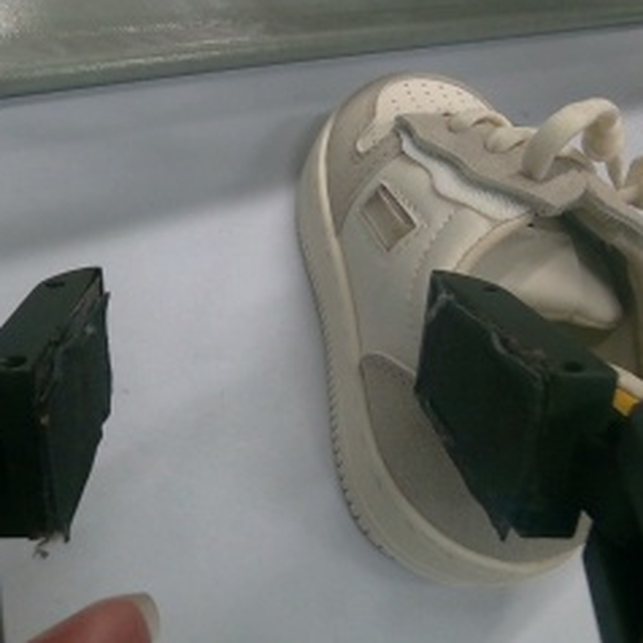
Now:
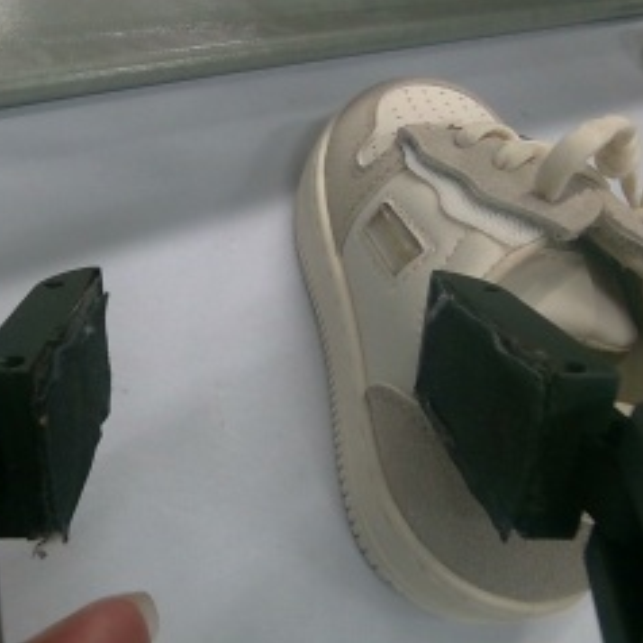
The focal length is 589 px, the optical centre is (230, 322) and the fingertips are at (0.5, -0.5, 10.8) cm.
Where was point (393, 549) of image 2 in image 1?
[394, 526]
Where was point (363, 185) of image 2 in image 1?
[361, 169]
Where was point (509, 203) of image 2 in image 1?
[497, 182]
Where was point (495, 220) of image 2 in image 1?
[484, 197]
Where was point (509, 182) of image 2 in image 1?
[498, 163]
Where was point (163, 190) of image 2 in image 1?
[170, 177]
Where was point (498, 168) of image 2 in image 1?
[488, 151]
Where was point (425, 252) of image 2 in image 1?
[417, 228]
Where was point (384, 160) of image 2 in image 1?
[382, 146]
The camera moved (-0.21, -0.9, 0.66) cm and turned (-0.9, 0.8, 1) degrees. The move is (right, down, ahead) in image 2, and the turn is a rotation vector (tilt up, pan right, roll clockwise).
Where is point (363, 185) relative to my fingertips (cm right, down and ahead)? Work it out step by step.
In image 1: (361, 169)
Lens distortion: small
With the camera's turn undone = (361, 169) rotated by (0.9, -0.8, -1) degrees = (350, 157)
Disparity in y = 157 − 185 = -28 px
Pixels from centre = 157 − 322 = -165 px
Depth = (focal length × move down − pixels from centre × move ahead) ÷ disparity = (589 × (-0.9) − (-165) × 0.66) ÷ (-28) = (-530.1 − (-108.9)) ÷ (-28) = -421.2 ÷ (-28) = 15.0 cm
Right of the camera = (x − centre x) × depth ÷ focal length = (363 − 230) × 15.0 ÷ 589 = 3.4 cm
Down from the camera = (y − centre y) × depth ÷ focal length = (185 − 322) × 15.0 ÷ 589 = -3.5 cm
Offset = (right, down, depth) − fingertips = (3.4, -3.5, 15.0) − (0.5, -0.5, 10.8) = (2.9, -3.0, 4.2) cm
Between the fingers? no
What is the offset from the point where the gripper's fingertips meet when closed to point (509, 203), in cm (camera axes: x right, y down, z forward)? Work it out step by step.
In image 1: (497, 182)
Lens distortion: small
With the camera's turn undone = (497, 182) rotated by (0.9, -0.8, -1) degrees = (486, 169)
Disparity in y = 169 − 203 = -34 px
Pixels from centre = 169 − 322 = -153 px
Depth = (focal length × move down − pixels from centre × move ahead) ÷ disparity = (589 × (-0.9) − (-153) × 0.66) ÷ (-34) = (-530.1 − (-100.98)) ÷ (-34) = -429.12 ÷ (-34) = 12.6 cm
Right of the camera = (x − centre x) × depth ÷ focal length = (509 − 230) × 12.6 ÷ 589 = 6.0 cm
Down from the camera = (y − centre y) × depth ÷ focal length = (203 − 322) × 12.6 ÷ 589 = -2.5 cm
Offset = (right, down, depth) − fingertips = (6.0, -2.5, 12.6) − (0.5, -0.5, 10.8) = (5.5, -2.0, 1.8) cm
Between the fingers? no
